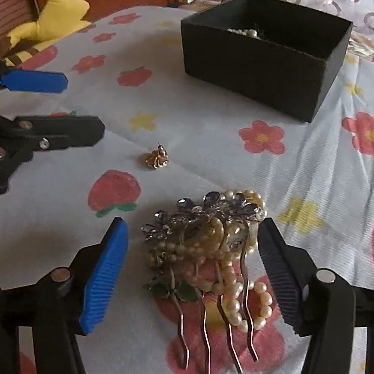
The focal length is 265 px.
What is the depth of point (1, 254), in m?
0.129
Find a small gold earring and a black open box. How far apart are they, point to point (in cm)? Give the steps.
Small gold earring: pixel (157, 158), depth ≈ 17.1 cm
Black open box: pixel (262, 52), depth ≈ 17.5 cm
Gap across the image ≈ 10.5 cm
Depth gap = 17.5 − 17.1 = 0.4 cm
Straight-line distance = √(gap across the image² + depth gap²) = √(10.5² + 0.4²) = 10.5 cm
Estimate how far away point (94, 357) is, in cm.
9.4
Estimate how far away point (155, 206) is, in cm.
15.2
